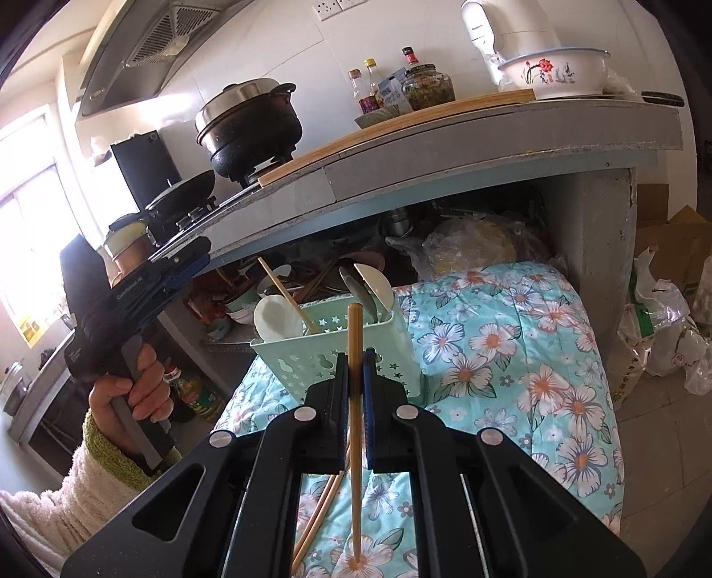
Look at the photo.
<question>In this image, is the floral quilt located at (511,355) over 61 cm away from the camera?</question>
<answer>No.</answer>
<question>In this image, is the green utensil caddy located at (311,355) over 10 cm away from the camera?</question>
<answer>Yes.</answer>
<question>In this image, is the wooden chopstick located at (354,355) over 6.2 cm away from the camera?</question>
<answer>Yes.</answer>
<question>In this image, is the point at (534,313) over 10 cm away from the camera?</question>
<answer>Yes.</answer>
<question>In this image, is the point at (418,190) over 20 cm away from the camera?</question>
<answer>Yes.</answer>
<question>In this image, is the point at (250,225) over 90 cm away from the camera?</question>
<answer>No.</answer>
